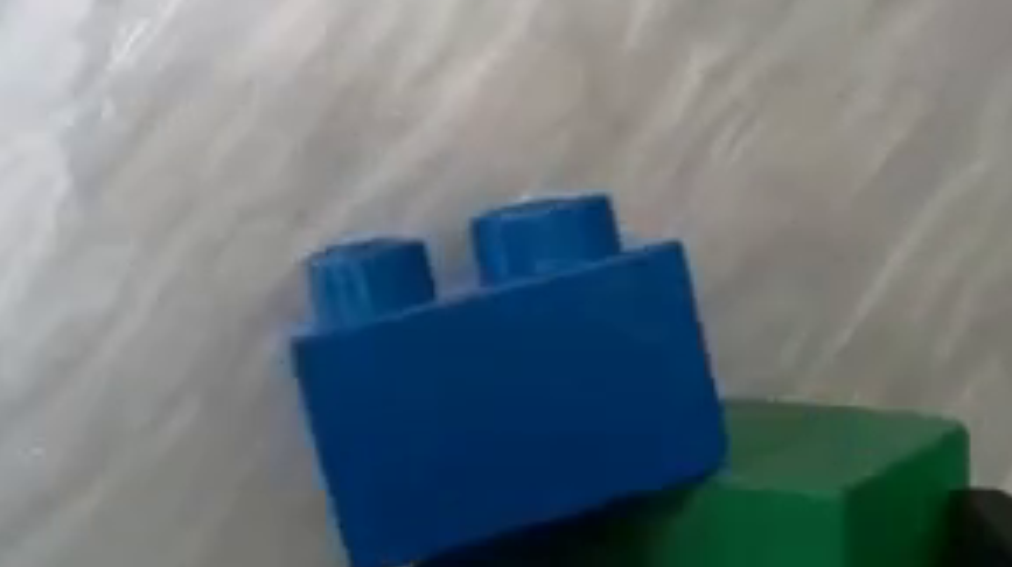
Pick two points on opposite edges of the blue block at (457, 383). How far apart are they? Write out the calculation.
True size ≈ 2.9 cm
Edges: (309, 420), (697, 324)
Apparent size = sqrt((697 - 309)^2 + (420 - 324)^2) = 400 px
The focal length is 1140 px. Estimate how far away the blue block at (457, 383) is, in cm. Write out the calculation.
Depth = focal length * true size / apparent size = 1140 * 2.9 / 400 = 8.3 cm
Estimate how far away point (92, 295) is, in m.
0.10
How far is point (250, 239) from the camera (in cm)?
10.6
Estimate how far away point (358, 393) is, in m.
0.08
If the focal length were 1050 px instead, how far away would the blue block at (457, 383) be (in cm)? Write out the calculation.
Depth = focal length * true size / apparent size = 1050 * 2.9 / 400 = 7.6 cm
